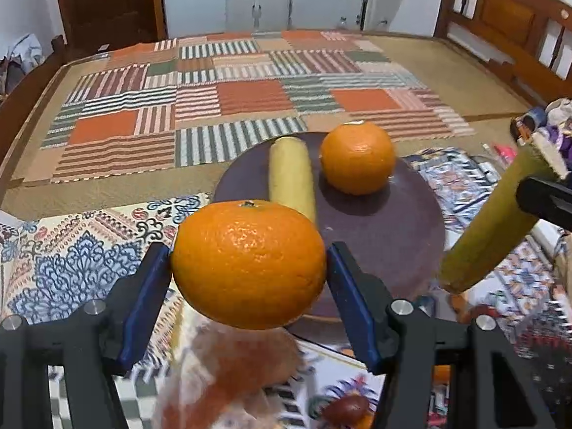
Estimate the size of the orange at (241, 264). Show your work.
Real size ~ 5.7 cm
Endpoints: (171, 264), (325, 264)
Size in the image = 325 - 171 = 154 px
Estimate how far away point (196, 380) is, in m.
0.117
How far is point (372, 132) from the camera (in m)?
0.241
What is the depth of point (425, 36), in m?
1.353
